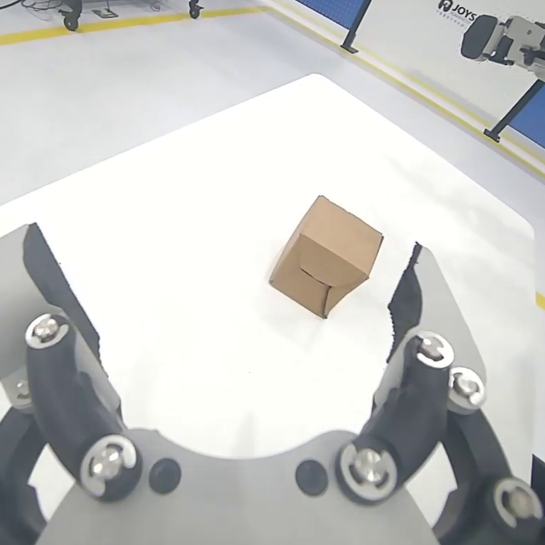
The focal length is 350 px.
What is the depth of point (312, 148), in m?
0.599
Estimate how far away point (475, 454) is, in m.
0.068
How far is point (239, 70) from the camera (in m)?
2.126
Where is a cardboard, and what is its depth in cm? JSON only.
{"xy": [327, 258], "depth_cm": 33.2}
